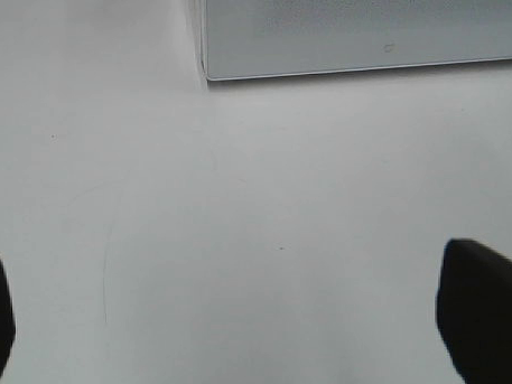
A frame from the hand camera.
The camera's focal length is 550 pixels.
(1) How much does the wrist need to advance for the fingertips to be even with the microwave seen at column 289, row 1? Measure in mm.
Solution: Approx. 420 mm.
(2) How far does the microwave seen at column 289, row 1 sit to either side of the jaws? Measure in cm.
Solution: Right: 6.3 cm.
